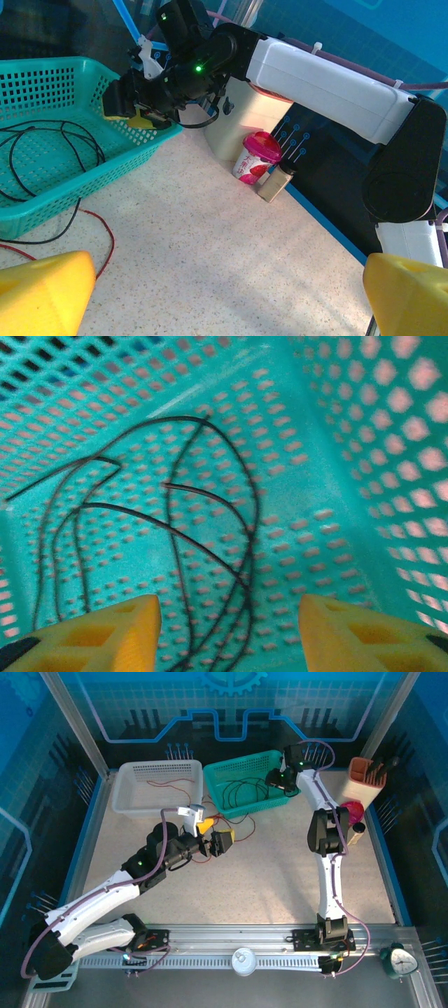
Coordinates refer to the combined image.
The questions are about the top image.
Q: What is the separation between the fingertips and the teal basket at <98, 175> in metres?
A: 0.301
